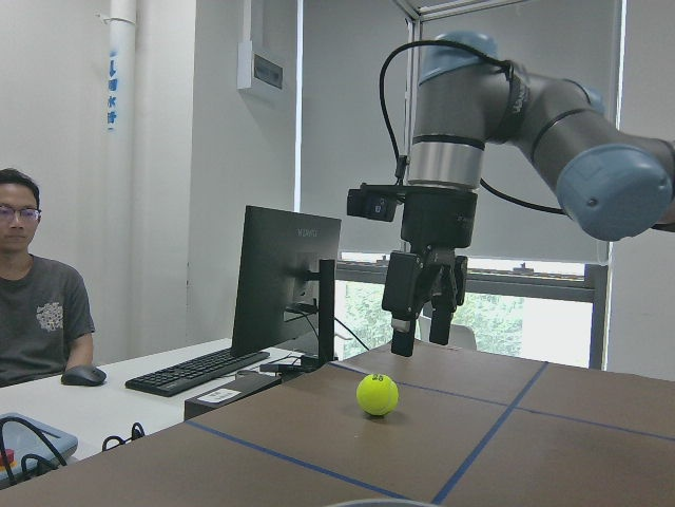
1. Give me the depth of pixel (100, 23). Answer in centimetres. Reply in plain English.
Looks like 256cm.
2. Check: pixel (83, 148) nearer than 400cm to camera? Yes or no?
Yes.
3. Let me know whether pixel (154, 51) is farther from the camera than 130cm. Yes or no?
Yes.
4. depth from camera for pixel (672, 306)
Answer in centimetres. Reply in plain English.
It's about 209cm away.
